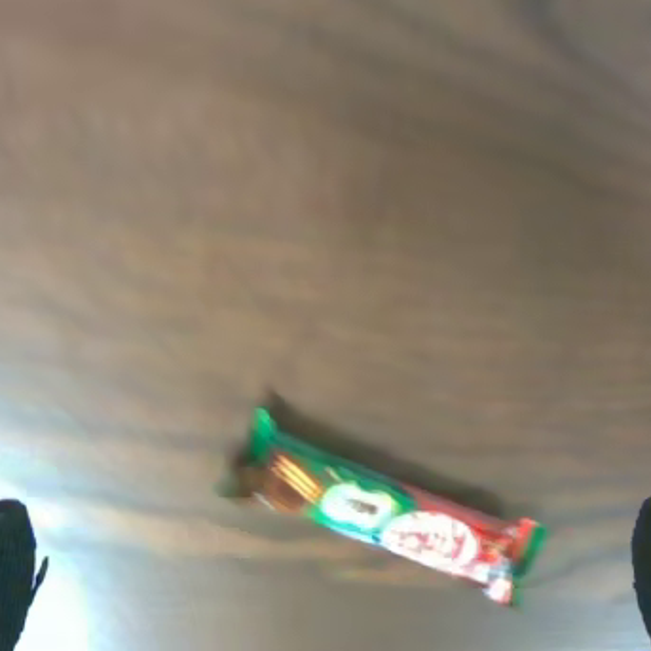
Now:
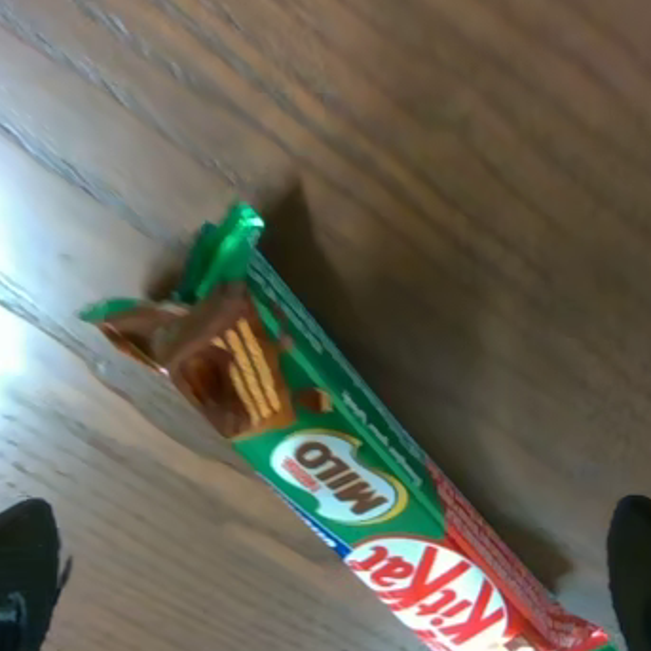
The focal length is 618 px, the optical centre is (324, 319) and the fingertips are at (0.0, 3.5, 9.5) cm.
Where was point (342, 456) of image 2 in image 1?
[353, 495]
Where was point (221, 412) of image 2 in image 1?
[293, 505]
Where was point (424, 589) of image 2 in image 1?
[424, 539]
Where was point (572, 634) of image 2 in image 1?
[511, 526]
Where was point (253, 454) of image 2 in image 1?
[316, 516]
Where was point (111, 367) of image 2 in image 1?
[230, 517]
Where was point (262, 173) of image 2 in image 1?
[253, 392]
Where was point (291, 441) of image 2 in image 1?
[327, 498]
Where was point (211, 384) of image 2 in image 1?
[283, 492]
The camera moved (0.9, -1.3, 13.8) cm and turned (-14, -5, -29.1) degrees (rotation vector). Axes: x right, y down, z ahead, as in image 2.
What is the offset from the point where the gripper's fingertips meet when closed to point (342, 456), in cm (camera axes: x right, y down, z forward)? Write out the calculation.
Same point in image 1: (353, 495)
Lens distortion: small
Without the rotation = (353, 495) rotated by (14, 5, 29.1) degrees = (354, 351)
Shift in y = 351 - 456 = -105 px
Pixels from centre = 351 - 319 = 32 px
Depth = (focal length · move down - pixels from centre · move ahead) / shift = (618 · (-1.3) - 32 · 13.8) / (-105) = (-803.4 - 441.6) / (-105) = -1245 / (-105) = 11.9 cm
Right of the camera = (x - centre x) · depth / focal length = (342 - 324) · 11.9 / 618 = 0.3 cm
Down from the camera = (y - centre y) · depth / focal length = (456 - 319) · 11.9 / 618 = 2.6 cm
Offset = (right, down, depth) - fingertips = (0.3, 2.6, 11.9) - (0.0, 3.5, 9.5) = (0.3, -0.9, 2.4) cm
Between the fingers? no
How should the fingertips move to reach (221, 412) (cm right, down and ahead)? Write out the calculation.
Same point in image 1: (293, 505)
Lens distortion: small
Without the rotation = (293, 505) rotated by (14, 5, 29.1) degrees = (299, 331)
Shift in y = 331 - 412 = -81 px
Pixels from centre = 331 - 319 = 12 px
Depth = (focal length · move down - pixels from centre · move ahead) / shift = (618 · (-1.3) - 12 · 13.8) / (-81) = (-803.4 - 165.6) / (-81) = -969 / (-81) = 12.0 cm
Right of the camera = (x - centre x) · depth / focal length = (221 - 324) · 12.0 / 618 = -2.0 cm
Down from the camera = (y - centre y) · depth / focal length = (412 - 319) · 12.0 / 618 = 1.8 cm
Offset = (right, down, depth) - fingertips = (-2.0, 1.8, 12.0) - (0.0, 3.5, 9.5) = (-2.0, -1.7, 2.5) cm
Between the fingers? no
